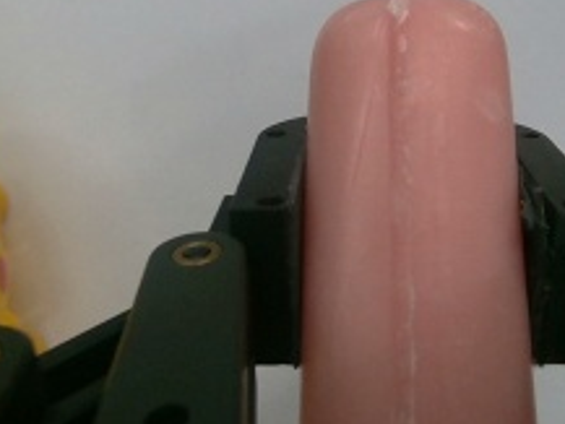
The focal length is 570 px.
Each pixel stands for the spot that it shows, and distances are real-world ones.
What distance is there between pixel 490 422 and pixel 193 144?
17.8 cm

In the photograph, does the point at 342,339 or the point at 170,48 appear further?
the point at 170,48

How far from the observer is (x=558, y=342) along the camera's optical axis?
80 millimetres

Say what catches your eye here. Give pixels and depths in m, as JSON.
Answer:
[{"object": "smooth pink plastic sausage", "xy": [410, 191], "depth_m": 0.078}]

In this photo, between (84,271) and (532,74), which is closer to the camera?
(84,271)

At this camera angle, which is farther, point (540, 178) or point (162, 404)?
point (540, 178)

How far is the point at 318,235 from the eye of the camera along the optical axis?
84mm

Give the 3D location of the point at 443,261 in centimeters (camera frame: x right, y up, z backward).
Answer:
(2.2, -0.7, -7.5)

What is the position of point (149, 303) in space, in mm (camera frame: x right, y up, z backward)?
(-15, -11, -70)

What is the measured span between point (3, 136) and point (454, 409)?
21.3 centimetres

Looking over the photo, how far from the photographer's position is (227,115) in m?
0.233

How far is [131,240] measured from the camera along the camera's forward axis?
214 mm

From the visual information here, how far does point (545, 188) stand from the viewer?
0.259ft

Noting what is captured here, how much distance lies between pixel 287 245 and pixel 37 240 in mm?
160

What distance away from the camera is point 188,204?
0.717 feet

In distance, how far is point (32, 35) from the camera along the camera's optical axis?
9.87 inches

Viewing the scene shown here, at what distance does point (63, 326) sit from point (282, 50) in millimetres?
137

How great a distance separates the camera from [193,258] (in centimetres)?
8.0
